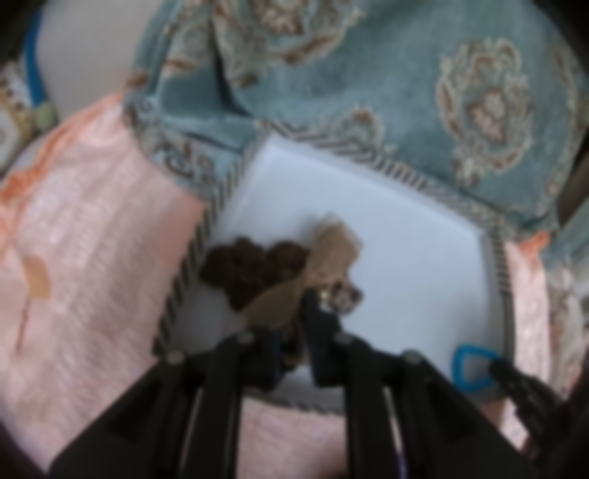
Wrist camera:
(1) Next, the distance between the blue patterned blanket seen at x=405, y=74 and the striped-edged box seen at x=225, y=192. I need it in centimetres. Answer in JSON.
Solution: {"result_cm": 23.6}
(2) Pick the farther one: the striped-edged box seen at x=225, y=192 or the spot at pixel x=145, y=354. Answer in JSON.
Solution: {"result": "striped-edged box seen at x=225, y=192"}
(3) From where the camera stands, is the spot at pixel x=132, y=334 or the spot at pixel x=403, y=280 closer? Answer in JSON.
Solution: {"result": "spot at pixel x=132, y=334"}
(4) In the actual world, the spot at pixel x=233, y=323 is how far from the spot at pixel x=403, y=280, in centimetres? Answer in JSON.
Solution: {"result_cm": 15.0}
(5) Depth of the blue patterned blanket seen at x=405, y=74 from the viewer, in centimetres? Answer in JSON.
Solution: {"result_cm": 18.1}
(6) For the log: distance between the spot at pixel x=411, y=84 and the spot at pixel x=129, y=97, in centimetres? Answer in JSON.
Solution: {"result_cm": 32.6}
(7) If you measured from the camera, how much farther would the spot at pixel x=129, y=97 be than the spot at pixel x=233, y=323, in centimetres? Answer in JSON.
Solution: {"result_cm": 3.3}
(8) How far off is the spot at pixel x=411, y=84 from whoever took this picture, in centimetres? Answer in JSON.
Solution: {"result_cm": 18.8}
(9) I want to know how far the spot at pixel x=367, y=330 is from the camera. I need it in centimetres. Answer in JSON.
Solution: {"result_cm": 16.0}
